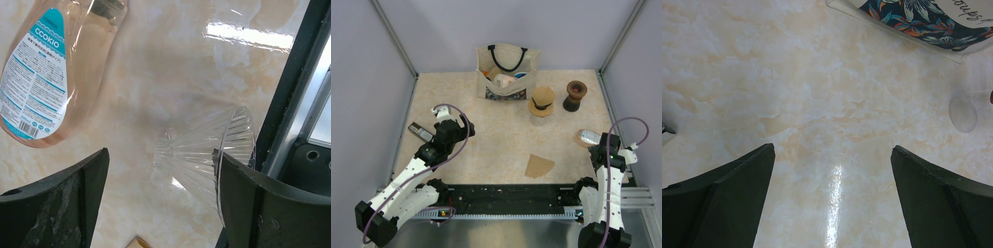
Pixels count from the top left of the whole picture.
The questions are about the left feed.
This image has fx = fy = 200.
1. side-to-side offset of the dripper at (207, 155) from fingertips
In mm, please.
Right by 47 mm
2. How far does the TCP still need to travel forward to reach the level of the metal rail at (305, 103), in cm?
4.8 cm
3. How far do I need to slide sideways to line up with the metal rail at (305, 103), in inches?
Right by 5.0 in
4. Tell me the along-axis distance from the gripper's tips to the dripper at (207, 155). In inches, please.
1.3 in
